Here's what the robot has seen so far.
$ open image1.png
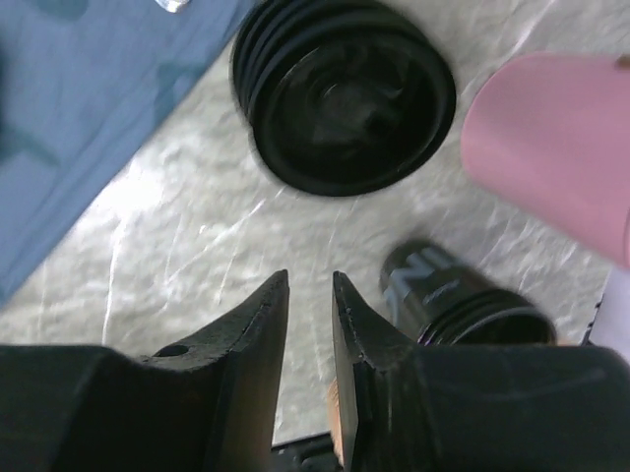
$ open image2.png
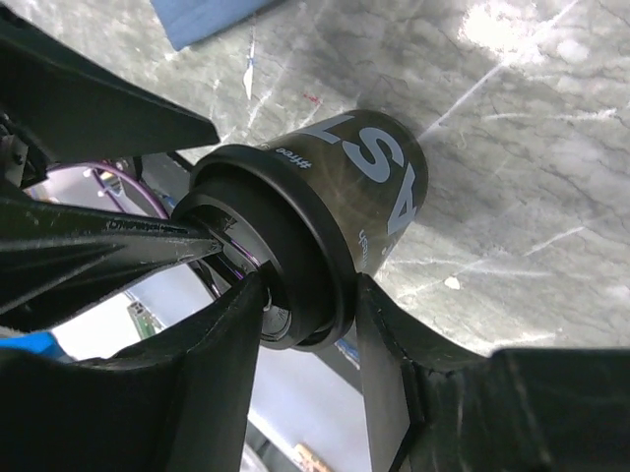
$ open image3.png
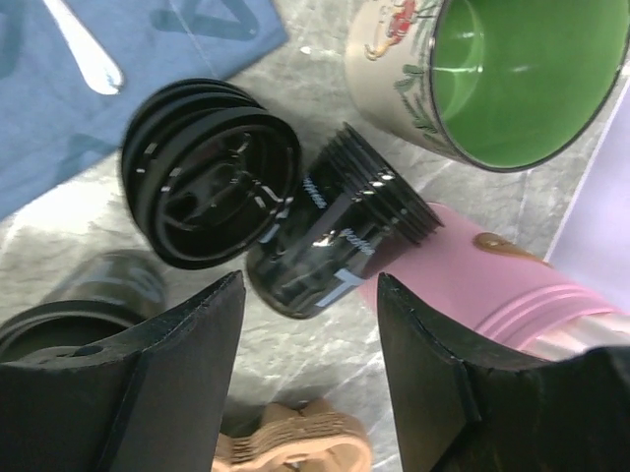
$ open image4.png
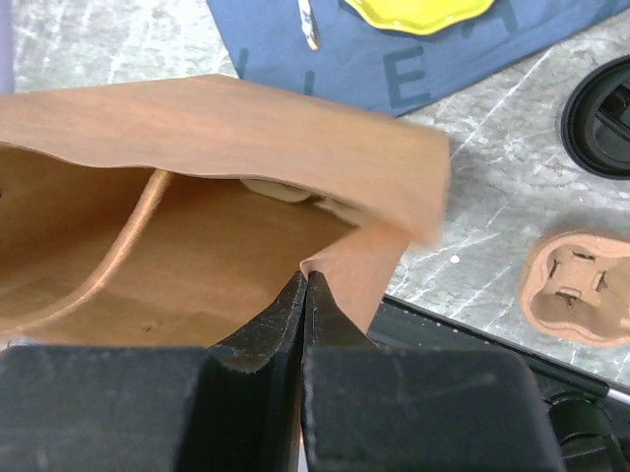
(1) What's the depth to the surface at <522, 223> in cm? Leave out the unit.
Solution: 41.0
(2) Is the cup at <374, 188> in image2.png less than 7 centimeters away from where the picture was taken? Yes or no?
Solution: no
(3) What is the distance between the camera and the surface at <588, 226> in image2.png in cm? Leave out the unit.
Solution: 16.4
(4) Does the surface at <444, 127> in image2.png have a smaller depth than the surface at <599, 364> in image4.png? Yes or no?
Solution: yes
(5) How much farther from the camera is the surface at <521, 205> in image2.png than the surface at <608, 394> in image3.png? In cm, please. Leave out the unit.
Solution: 14.5
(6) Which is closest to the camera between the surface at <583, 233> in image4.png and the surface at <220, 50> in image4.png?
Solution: surface at <583, 233> in image4.png
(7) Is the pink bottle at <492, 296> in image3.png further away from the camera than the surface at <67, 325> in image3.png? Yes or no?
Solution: yes
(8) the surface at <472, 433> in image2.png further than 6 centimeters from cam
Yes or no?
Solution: no
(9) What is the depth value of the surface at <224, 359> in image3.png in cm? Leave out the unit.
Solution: 12.3
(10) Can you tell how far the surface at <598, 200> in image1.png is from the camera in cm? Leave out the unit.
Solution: 18.7
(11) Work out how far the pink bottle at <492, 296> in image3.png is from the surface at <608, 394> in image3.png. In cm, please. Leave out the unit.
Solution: 17.4
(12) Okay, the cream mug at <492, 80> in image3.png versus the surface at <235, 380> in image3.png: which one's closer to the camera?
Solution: cream mug at <492, 80> in image3.png
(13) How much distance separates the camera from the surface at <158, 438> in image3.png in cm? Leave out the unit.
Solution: 7.5
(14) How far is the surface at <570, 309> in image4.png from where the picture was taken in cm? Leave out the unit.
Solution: 38.0
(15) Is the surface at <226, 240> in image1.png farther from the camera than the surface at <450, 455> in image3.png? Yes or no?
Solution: yes
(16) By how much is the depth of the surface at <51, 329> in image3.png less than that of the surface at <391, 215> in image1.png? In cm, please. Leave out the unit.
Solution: 13.1
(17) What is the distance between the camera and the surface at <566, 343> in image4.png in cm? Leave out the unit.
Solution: 43.0
